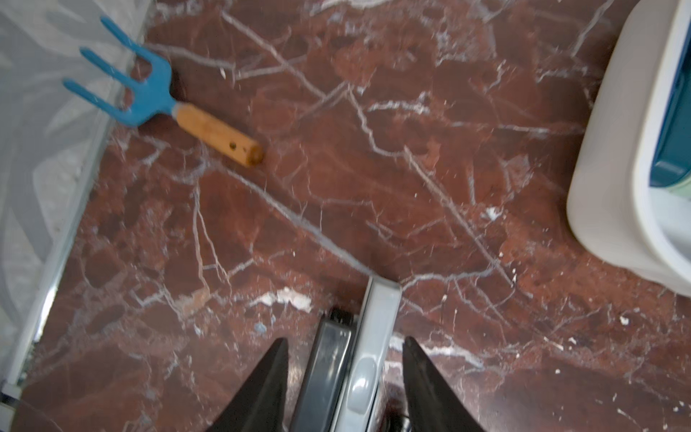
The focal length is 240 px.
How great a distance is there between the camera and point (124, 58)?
0.250 meters

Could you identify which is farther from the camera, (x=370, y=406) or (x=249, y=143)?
(x=249, y=143)

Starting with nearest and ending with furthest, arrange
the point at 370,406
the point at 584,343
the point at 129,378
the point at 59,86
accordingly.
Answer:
the point at 370,406 < the point at 584,343 < the point at 129,378 < the point at 59,86

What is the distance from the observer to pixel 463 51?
0.224 m

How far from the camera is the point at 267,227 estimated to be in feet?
0.716

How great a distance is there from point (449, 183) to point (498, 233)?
0.183 feet

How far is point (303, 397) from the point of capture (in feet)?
0.547

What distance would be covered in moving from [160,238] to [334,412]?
0.204m

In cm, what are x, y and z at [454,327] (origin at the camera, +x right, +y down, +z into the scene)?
(9.0, 8.6, 19.7)

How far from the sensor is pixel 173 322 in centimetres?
21.4

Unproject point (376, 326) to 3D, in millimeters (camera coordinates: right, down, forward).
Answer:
(22, 73, 168)

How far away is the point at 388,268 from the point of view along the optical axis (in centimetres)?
20.7

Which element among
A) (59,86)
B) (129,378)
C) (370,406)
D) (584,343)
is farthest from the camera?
(59,86)

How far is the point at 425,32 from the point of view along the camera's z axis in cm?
22.9

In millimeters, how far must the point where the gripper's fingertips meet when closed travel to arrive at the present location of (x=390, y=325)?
82

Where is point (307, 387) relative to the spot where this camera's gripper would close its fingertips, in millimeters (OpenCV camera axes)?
(-25, 62, 72)

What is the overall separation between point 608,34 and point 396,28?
189mm

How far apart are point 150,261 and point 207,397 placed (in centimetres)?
12.4

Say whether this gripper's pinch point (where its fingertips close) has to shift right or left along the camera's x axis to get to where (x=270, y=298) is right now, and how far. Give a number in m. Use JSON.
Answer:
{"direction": "left", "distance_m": 0.064}

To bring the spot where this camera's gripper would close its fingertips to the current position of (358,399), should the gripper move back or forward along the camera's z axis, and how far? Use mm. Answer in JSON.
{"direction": "forward", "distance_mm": 71}

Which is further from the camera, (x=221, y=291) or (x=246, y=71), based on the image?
(x=246, y=71)

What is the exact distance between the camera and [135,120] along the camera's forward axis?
0.229 m

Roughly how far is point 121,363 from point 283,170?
214 millimetres

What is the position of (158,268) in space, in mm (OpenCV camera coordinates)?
(-170, 47, 221)

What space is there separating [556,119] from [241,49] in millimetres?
299

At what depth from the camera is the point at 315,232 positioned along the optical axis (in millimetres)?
215
